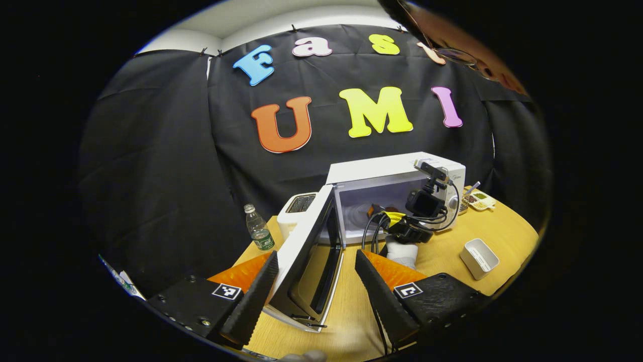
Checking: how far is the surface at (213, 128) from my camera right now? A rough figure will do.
Looks like 666 mm.
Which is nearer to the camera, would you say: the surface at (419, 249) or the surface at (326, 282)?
It looks like the surface at (326, 282) is nearer.
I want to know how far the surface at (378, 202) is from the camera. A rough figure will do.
About 616 mm from the camera.
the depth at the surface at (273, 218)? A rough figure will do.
It's 758 mm away.
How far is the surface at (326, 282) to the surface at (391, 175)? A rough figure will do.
Around 327 mm, point to point.
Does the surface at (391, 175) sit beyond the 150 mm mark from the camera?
yes
